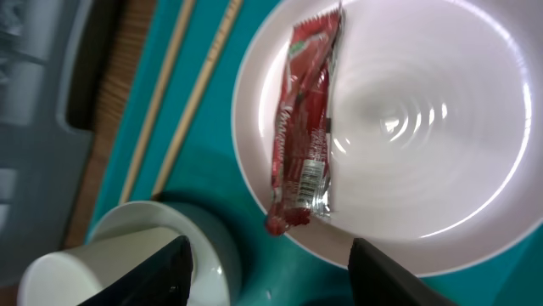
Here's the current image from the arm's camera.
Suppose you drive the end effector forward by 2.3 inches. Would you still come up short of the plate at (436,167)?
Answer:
Yes
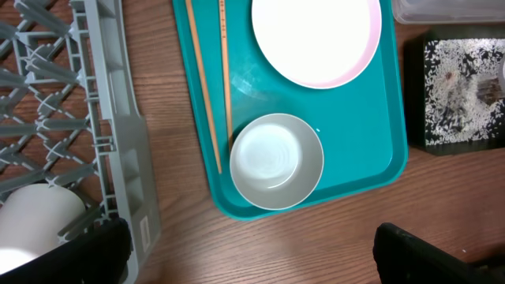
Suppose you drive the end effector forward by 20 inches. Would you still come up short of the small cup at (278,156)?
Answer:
No
